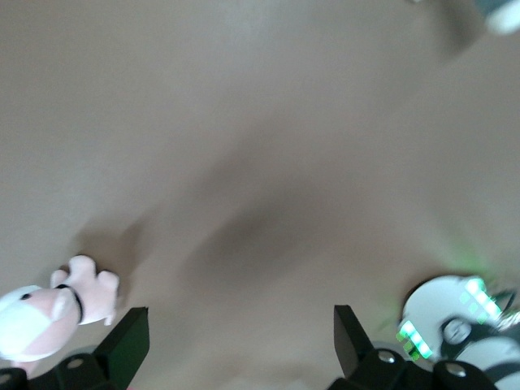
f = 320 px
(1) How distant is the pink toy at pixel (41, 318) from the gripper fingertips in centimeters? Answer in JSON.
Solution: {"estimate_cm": 42.6}
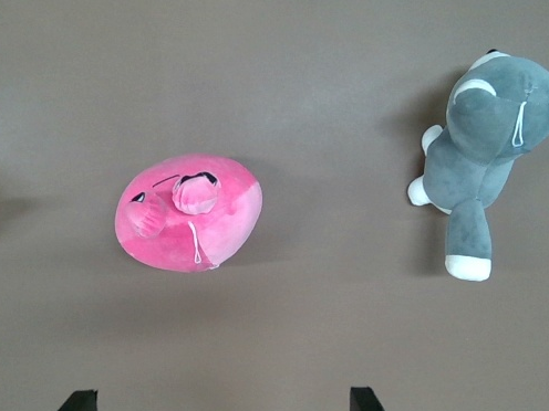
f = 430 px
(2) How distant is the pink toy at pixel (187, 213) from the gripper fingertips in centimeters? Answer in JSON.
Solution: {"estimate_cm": 32.6}
